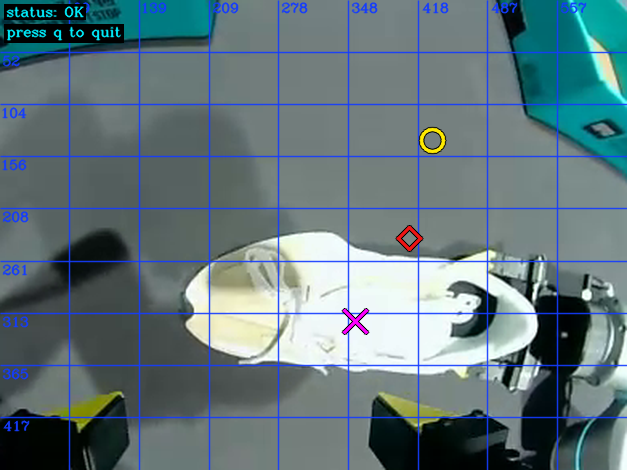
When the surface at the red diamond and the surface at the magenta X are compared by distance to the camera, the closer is the surface at the magenta X.
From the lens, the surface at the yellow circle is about 0.342 m away.
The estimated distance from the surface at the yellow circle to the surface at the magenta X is 0.222 m.
